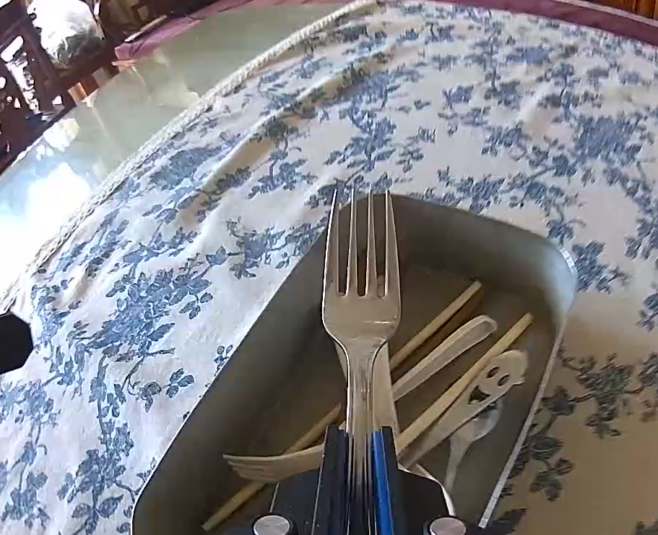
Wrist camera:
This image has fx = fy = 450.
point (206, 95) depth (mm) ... 511
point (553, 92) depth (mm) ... 367
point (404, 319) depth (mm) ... 239
